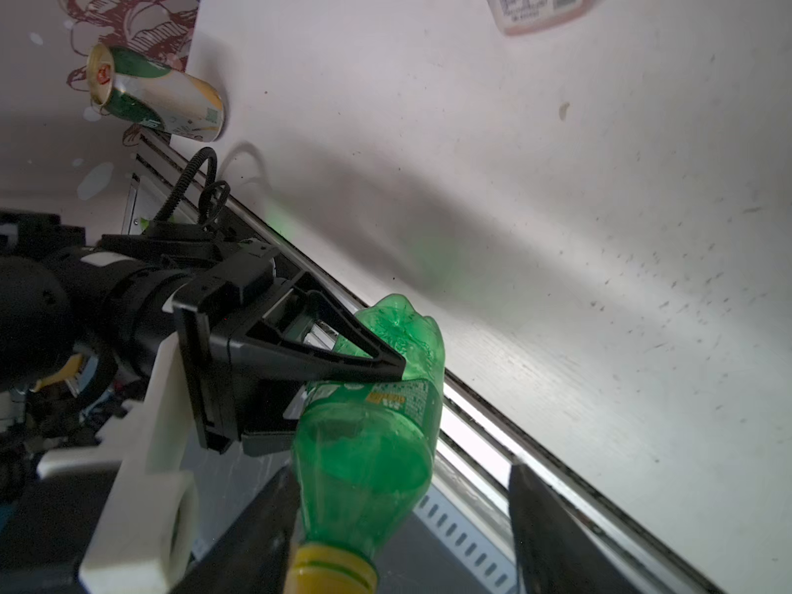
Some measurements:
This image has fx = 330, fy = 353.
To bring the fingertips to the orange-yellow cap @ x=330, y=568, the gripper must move 2.4 centimetres left, 3.4 centimetres down and 0.4 centimetres back.
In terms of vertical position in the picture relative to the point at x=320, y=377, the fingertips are further down.
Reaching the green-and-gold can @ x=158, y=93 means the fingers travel 25.9 centimetres left, 10.7 centimetres up and 33.0 centimetres forward.
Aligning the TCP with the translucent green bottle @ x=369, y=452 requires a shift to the left.
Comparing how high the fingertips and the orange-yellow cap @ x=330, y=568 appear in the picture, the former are higher.
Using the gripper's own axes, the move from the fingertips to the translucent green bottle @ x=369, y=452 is 1.5 centimetres left, 2.3 centimetres down and 2.9 centimetres forward.
